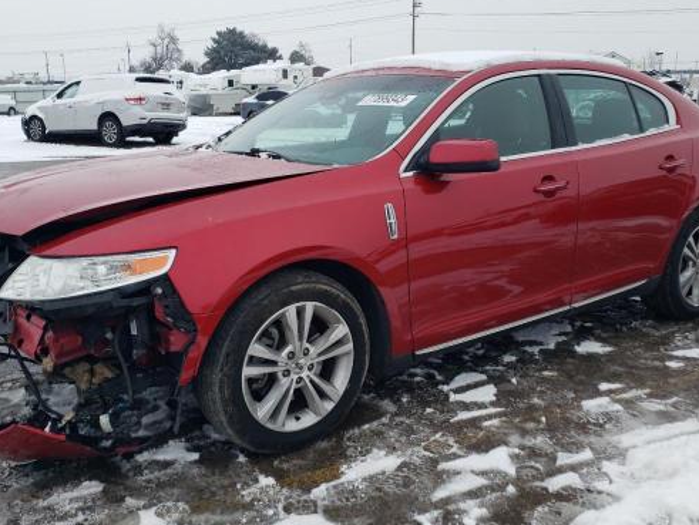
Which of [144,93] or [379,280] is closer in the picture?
[379,280]

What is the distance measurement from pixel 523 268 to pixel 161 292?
1.79m

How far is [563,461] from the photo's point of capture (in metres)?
2.88

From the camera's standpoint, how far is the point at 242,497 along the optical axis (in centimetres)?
264

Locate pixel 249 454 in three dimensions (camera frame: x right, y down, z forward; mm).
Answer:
(-404, 779, 2944)

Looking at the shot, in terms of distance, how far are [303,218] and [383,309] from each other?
0.56 metres

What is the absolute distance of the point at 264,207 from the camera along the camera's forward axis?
276 cm

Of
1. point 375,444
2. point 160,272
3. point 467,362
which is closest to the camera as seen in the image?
point 160,272

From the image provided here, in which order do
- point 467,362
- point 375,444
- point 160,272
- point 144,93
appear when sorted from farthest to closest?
point 144,93 → point 467,362 → point 375,444 → point 160,272

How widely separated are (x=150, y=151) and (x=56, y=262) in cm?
166

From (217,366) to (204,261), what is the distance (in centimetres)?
40

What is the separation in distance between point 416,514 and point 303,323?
825 millimetres

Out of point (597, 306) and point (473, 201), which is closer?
point (473, 201)

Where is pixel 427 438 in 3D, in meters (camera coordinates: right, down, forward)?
(0.33, 0.74, 3.06)

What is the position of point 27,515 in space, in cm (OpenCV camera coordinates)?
(-112, 89, 253)

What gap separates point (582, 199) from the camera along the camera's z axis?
12.1ft

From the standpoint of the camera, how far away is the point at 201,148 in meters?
4.05

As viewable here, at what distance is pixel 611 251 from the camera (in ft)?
12.9

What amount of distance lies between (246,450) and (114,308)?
84cm

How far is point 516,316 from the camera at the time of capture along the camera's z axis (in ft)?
11.8

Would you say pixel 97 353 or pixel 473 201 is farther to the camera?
pixel 473 201

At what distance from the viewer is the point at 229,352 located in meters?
2.67

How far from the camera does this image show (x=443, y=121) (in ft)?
10.9
